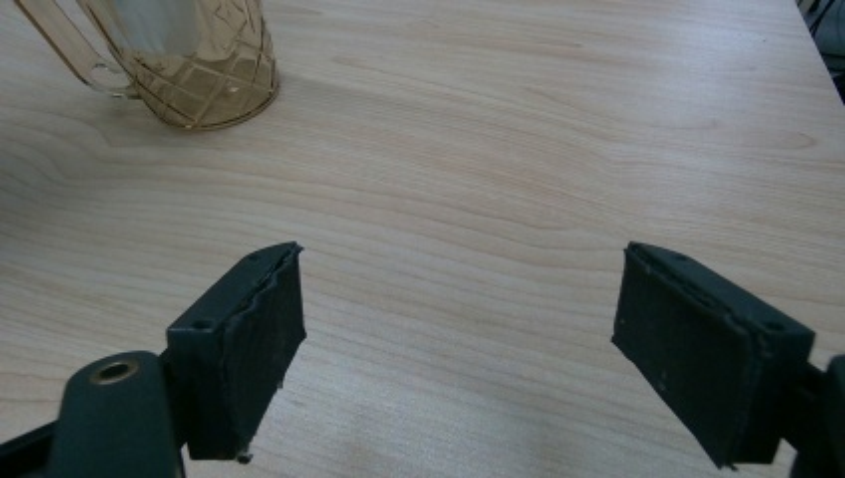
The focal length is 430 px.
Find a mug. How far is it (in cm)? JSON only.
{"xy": [188, 44], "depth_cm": 19.2}
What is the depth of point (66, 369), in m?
0.14
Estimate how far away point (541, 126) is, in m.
0.22
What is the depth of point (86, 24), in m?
0.30
